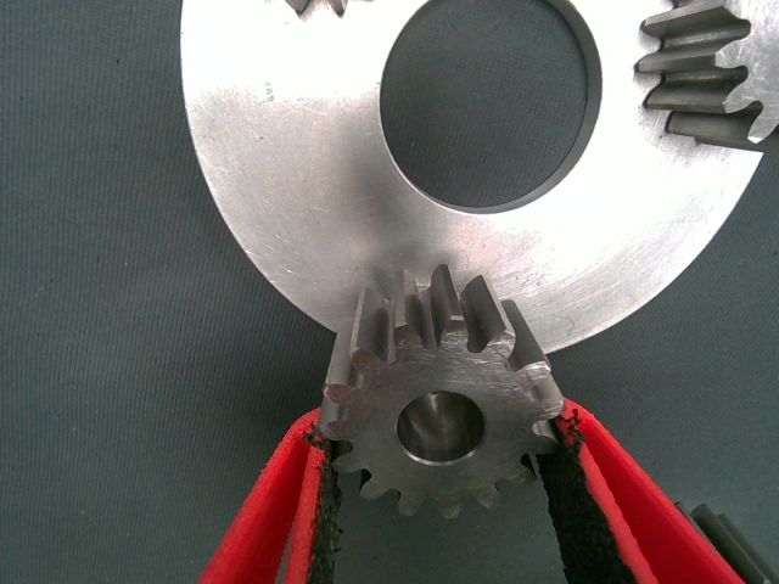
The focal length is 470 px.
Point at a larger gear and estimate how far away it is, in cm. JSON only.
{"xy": [426, 359], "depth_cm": 7.4}
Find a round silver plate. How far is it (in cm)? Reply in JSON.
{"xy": [314, 197], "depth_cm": 11.0}
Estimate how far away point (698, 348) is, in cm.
14.0
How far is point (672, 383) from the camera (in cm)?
14.5
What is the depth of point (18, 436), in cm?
13.9
